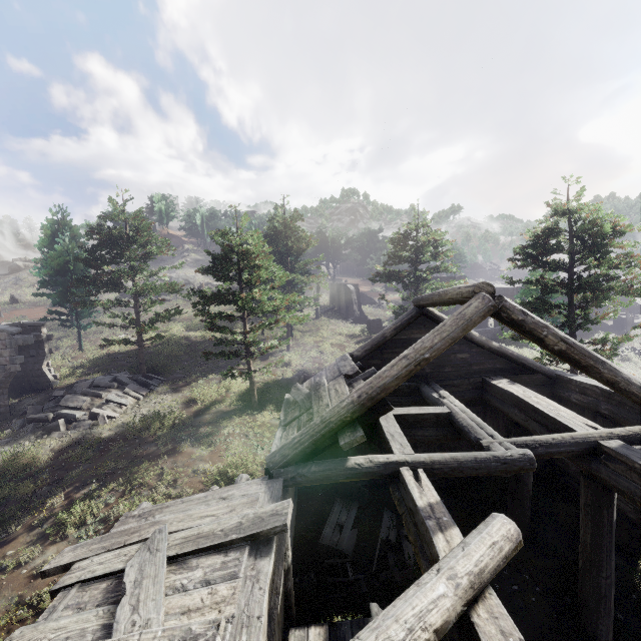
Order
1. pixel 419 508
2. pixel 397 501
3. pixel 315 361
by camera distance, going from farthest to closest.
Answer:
pixel 315 361, pixel 397 501, pixel 419 508

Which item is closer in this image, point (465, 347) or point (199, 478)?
point (465, 347)

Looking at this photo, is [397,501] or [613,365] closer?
[397,501]

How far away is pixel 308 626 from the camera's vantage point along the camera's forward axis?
6.07 metres

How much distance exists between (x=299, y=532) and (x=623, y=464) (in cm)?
793

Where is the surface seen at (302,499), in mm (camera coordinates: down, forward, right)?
(5953, 10672, -584)

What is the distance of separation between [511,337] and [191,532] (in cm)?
1777

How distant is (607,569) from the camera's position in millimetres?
6582

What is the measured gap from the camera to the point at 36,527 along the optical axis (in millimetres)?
9883

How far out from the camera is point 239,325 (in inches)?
1319

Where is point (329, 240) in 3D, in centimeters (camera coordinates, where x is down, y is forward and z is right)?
(-1626, 6544, 174)

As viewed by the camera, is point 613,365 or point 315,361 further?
point 315,361

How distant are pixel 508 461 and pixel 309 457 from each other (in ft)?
12.1

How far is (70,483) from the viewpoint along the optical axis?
11.8 m

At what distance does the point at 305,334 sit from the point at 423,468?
26840 millimetres

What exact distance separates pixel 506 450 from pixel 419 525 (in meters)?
2.65

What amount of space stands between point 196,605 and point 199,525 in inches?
53.4

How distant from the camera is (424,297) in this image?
966 centimetres

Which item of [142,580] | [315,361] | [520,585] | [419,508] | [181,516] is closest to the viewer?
[142,580]

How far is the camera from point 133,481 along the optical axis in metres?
11.4

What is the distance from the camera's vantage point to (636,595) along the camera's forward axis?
776 centimetres

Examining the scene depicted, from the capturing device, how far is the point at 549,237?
622 inches

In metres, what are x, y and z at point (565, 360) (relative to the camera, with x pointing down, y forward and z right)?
(0.75, 6.11, 4.67)
